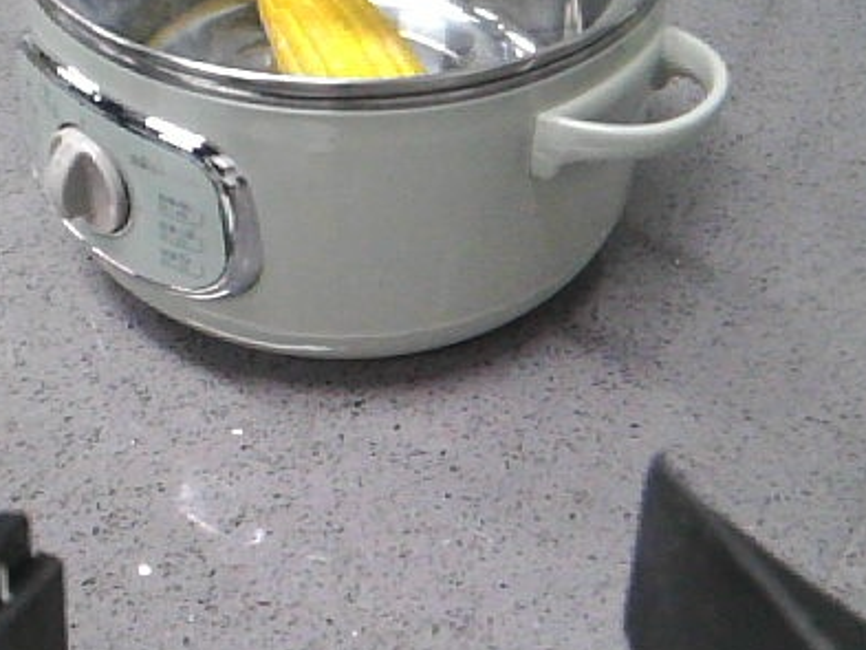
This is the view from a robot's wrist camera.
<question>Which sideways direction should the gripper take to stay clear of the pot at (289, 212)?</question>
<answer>right</answer>
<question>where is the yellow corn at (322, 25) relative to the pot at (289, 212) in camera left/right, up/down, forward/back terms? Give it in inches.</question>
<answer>0.4 inches right / 3.2 inches up / 3.4 inches forward</answer>
